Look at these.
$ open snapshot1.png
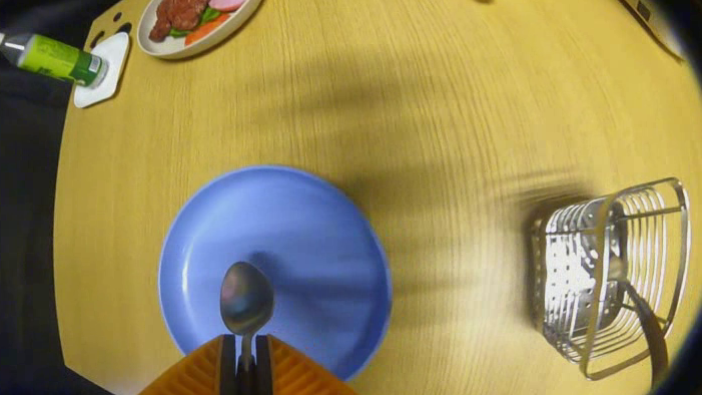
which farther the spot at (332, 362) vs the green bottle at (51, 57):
the green bottle at (51, 57)
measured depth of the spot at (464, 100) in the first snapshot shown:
237 millimetres
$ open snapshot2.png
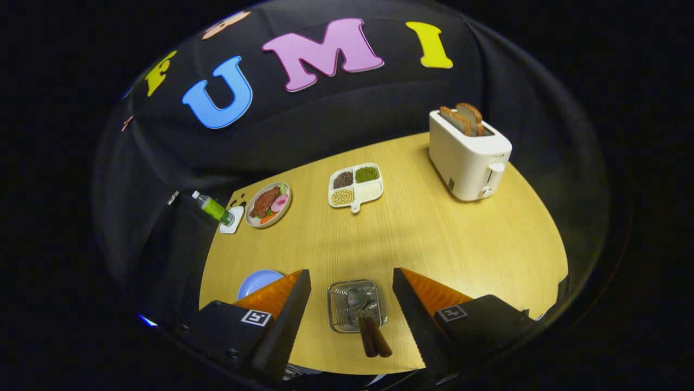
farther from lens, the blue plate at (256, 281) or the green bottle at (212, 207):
the green bottle
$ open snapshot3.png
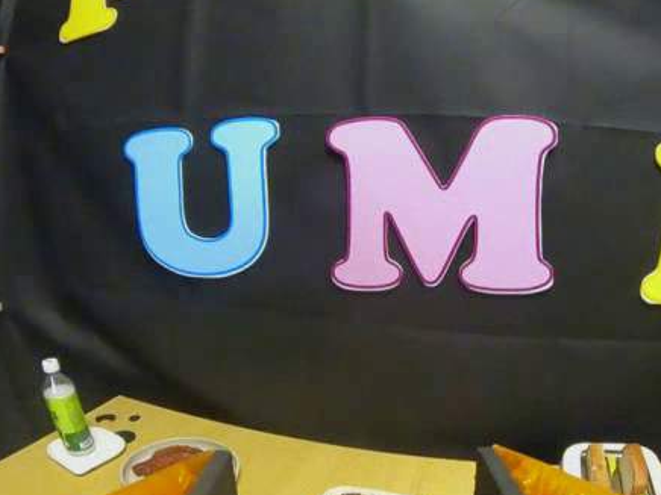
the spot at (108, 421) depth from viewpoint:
908 millimetres
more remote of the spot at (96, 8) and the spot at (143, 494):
the spot at (96, 8)
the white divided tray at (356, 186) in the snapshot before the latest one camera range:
499 millimetres
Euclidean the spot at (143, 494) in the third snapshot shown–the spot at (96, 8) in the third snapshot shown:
1049 millimetres
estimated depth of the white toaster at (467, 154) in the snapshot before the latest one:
246 millimetres
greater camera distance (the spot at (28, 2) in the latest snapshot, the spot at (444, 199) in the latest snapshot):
the spot at (28, 2) in the latest snapshot
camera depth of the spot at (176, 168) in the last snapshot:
846 millimetres
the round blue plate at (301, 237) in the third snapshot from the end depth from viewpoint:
247 millimetres
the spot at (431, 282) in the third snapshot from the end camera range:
226 millimetres
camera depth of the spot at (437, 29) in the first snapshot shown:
248 millimetres
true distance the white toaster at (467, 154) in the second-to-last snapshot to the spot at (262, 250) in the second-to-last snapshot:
571 millimetres
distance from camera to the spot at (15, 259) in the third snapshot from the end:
495 millimetres
